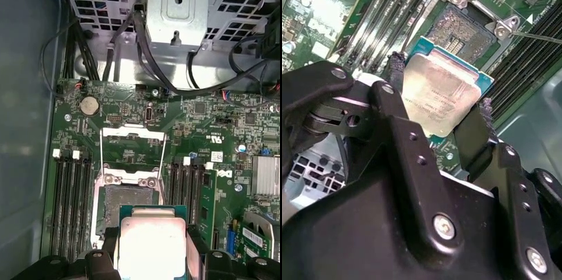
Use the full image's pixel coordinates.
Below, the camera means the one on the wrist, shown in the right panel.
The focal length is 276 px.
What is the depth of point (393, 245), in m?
0.060
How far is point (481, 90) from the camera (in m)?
0.145
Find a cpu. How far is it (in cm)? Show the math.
Pixel: (437, 98)
Opposite edges: (403, 70), (468, 111)
Size in pixels = sqrt((468 - 403)^2 + (111 - 70)^2) = 77 px
True size ≈ 4.2 cm
Distance = focal length * true size / size in pixels = 276 * 4.2 / 77 = 15.1 cm
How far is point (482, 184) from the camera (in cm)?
11.1
